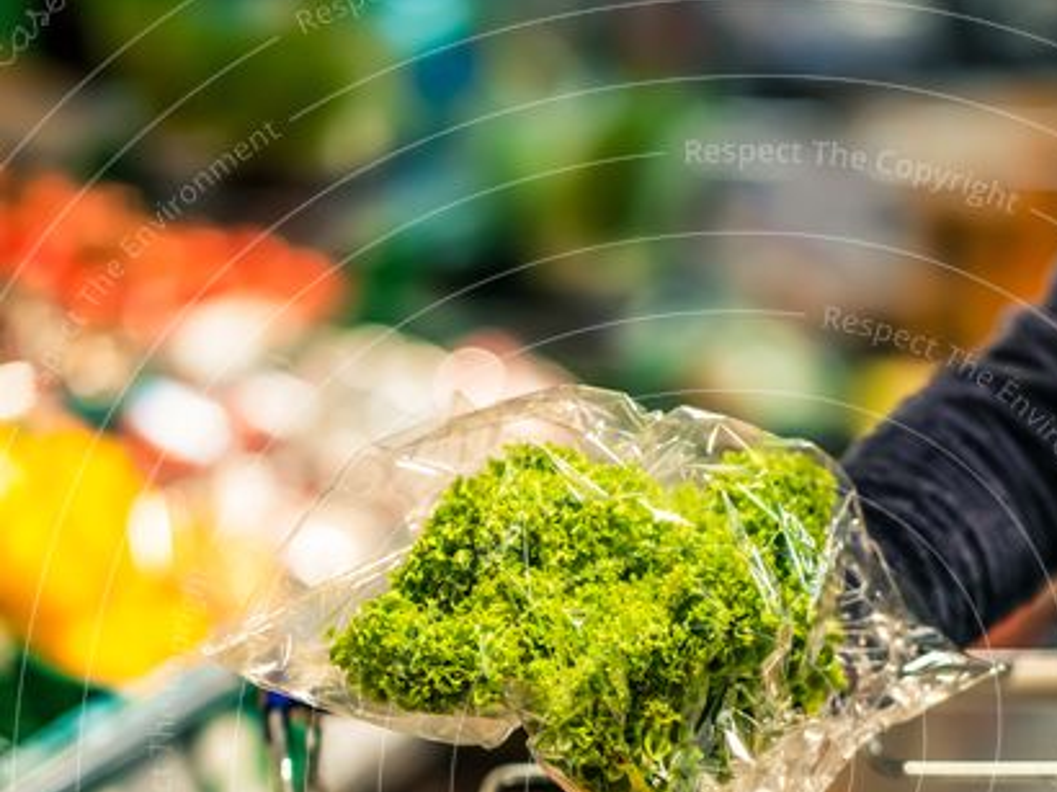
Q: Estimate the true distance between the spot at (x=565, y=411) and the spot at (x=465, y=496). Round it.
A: About 0.1 m.
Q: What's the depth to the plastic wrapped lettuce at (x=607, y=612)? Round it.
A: Looks like 1.9 m.
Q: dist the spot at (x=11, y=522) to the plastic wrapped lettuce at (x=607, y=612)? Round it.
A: Straight line: 0.9 m.
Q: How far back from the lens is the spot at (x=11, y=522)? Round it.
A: The camera is 2.6 m from the spot at (x=11, y=522).
